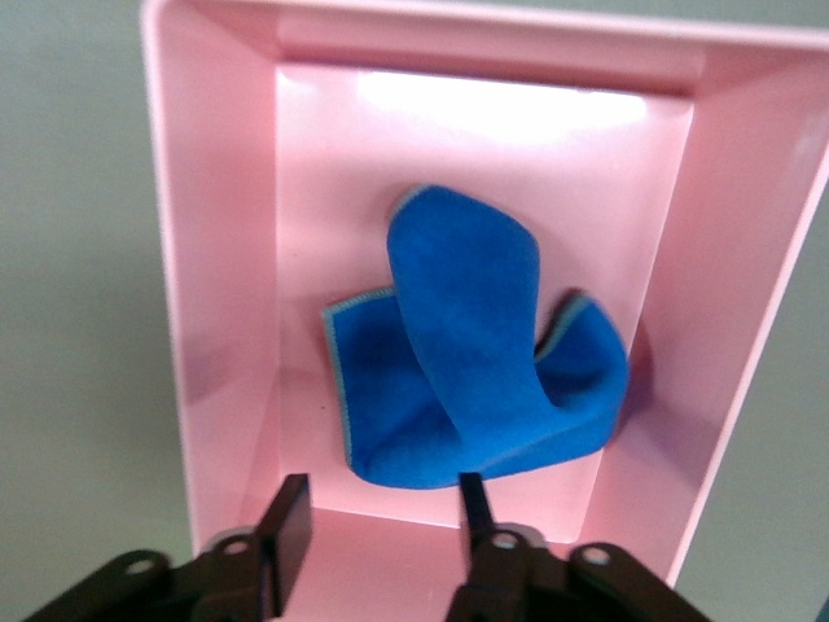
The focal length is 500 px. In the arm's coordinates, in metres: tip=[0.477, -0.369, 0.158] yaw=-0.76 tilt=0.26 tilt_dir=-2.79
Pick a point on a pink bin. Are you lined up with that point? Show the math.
Pink bin: at (657, 152)
Going straight down, the gripper lands at: (419, 352)
Error right in the picture ≈ 0.122 m
Error up in the picture ≈ 0.101 m
Picture right, in the arm's axes = (cos(yaw), sin(yaw)) = (cos(-0.76), sin(-0.76)) = (0.725, -0.689)
Picture up, in the arm's axes = (-sin(yaw), cos(yaw)) = (0.689, 0.725)
Move = error right × picture right + error up × picture up = 0.122 × (0.725, -0.689) + 0.101 × (0.689, 0.725) = (0.158, -0.011) m
Target = tip + move = (0.477, -0.369) + (0.158, -0.011) = (0.635, -0.380) m
Distance to move = √(0.158² + (-0.011)²) = 0.158 m
Lined up (within 0.02 m)? 0.158 ≥ 0.02, so no
